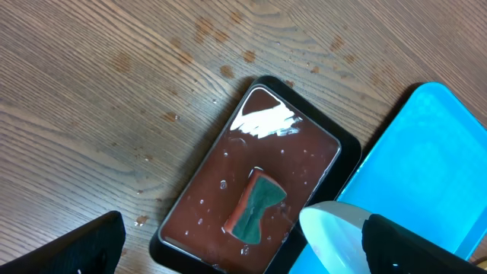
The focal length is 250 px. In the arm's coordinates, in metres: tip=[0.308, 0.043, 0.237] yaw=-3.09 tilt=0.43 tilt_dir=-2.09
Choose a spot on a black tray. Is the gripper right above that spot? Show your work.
Black tray: at (168, 256)
Where the gripper would land: (199, 144)
Offset right in the picture ≈ -0.043 m
Offset up in the picture ≈ -0.145 m
Picture right, in the arm's axes = (cos(yaw), sin(yaw)) = (cos(-3.09), sin(-3.09)) = (-0.999, -0.052)
Picture up, in the arm's axes = (-sin(yaw), cos(yaw)) = (0.052, -0.999)
Move = offset right · picture right + offset up · picture up = -0.043 · (-0.999, -0.052) + (-0.145) · (0.052, -0.999) = (0.035, 0.147) m
Target = tip + move = (0.308, 0.043) + (0.035, 0.147) = (0.343, 0.190) m
Length of the move = √(0.035² + 0.147²) = 0.151 m
Lined up (within 0.02 m)? 0.151 ≥ 0.02, so no
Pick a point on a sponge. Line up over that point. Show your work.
Sponge: at (264, 193)
Where the gripper would land: (199, 144)
Offset right in the picture ≈ 0.088 m
Offset up in the picture ≈ -0.069 m
Picture right, in the arm's axes = (cos(yaw), sin(yaw)) = (cos(-3.09), sin(-3.09)) = (-0.999, -0.052)
Picture up, in the arm's axes = (-sin(yaw), cos(yaw)) = (0.052, -0.999)
Move = offset right · picture right + offset up · picture up = 0.088 · (-0.999, -0.052) + (-0.069) · (0.052, -0.999) = (-0.091, 0.064) m
Target = tip + move = (0.308, 0.043) + (-0.091, 0.064) = (0.217, 0.107) m
Length of the move = √((-0.091)² + 0.064²) = 0.111 m
Lined up to begin with (within 0.02 m)? 0.111 ≥ 0.02, so no
